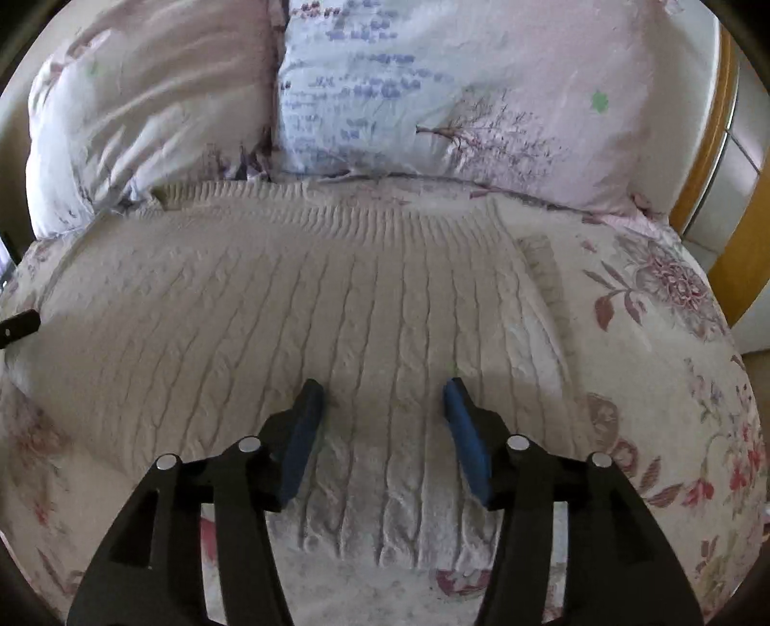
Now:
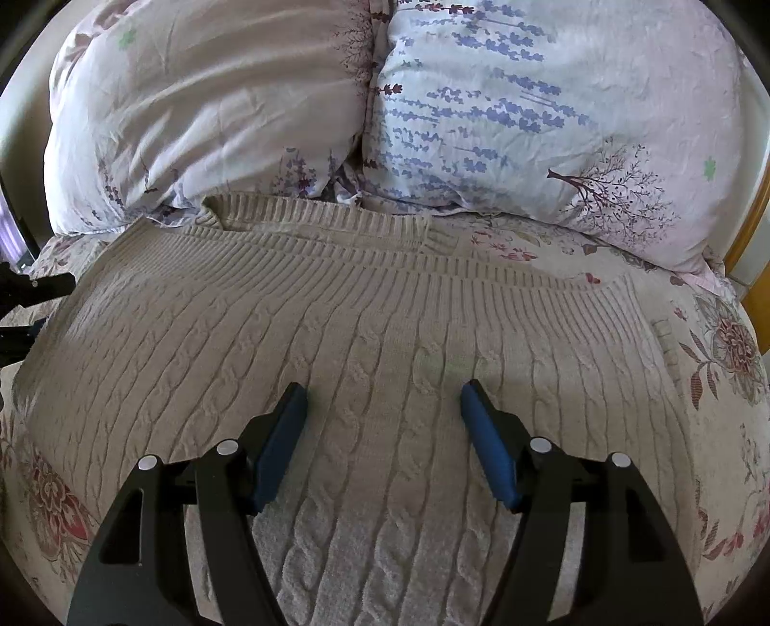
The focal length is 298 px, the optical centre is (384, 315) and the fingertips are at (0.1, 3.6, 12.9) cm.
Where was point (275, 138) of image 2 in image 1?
[200, 137]
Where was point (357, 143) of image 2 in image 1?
[267, 133]
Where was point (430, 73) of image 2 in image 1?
[310, 68]
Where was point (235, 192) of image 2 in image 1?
[172, 182]
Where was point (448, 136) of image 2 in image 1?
[326, 115]
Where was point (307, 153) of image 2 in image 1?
[222, 145]
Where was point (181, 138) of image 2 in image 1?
[133, 145]
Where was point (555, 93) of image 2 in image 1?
[410, 61]
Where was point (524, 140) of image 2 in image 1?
[389, 106]
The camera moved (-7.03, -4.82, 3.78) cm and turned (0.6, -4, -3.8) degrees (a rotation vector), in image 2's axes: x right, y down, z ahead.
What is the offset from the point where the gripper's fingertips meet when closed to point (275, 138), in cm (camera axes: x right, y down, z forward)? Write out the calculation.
In image 1: (200, 137)
Lens distortion: too large to triangulate
Estimated depth ~ 17.8 cm
Right of the camera ~ -7.9 cm
Down from the camera ~ -12.8 cm
Offset = (right, down, depth) - fingertips = (-7.9, -12.8, 17.8) - (0.1, 3.6, 12.9) = (-8.0, -16.4, 4.9) cm
Would closing now pinch that exact spot? no
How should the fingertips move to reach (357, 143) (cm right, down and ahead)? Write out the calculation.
In image 1: (267, 133)
Lens distortion: too large to triangulate
Estimated depth ~ 22.1 cm
Right of the camera ~ -2.3 cm
Down from the camera ~ -14.5 cm
Offset = (right, down, depth) - fingertips = (-2.3, -14.5, 22.1) - (0.1, 3.6, 12.9) = (-2.4, -18.1, 9.2) cm
Would closing now pinch that exact spot? no
